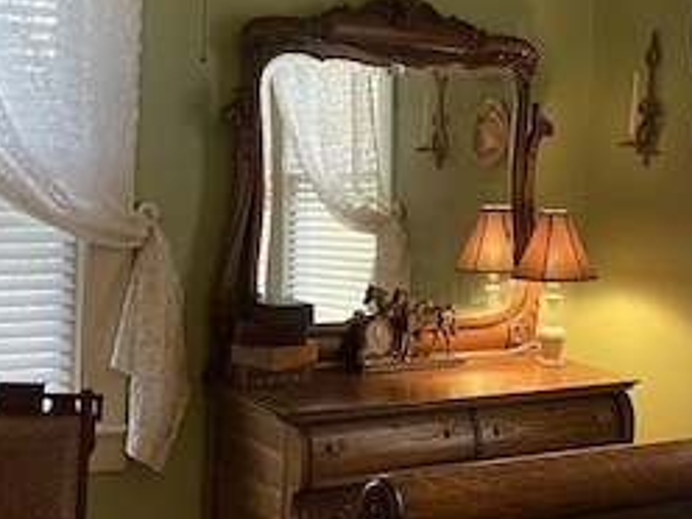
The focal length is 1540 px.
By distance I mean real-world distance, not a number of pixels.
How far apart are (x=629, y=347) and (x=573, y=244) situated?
46cm

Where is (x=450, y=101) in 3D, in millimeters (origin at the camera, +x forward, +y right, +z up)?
(4752, 323, 485)

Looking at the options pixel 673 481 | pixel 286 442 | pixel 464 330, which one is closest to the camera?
pixel 673 481

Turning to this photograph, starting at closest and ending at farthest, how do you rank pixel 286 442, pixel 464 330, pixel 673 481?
pixel 673 481, pixel 286 442, pixel 464 330

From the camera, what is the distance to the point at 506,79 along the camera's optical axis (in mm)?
4871

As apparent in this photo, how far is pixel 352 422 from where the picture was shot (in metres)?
4.11

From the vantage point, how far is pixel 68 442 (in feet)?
12.9

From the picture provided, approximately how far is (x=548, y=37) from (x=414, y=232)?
842 millimetres

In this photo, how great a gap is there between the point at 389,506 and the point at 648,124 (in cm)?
257

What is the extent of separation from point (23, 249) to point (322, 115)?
3.04 feet

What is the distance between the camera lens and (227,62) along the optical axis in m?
4.45

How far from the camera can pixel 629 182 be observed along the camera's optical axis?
497 centimetres

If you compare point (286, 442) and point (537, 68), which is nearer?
point (286, 442)

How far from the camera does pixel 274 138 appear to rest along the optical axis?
4473mm

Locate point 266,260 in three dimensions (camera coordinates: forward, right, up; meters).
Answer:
(4.48, -0.22, 0.00)

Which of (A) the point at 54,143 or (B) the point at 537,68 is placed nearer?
(A) the point at 54,143

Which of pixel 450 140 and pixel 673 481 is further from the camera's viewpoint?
pixel 450 140

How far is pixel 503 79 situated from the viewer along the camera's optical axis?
486cm

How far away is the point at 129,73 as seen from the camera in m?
4.23

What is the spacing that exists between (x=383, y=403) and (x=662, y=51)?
60.5 inches

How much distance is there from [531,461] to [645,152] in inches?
89.5

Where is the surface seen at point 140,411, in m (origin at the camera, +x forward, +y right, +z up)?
(4.31, -0.56, -0.42)

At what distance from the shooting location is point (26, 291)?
4.24 m
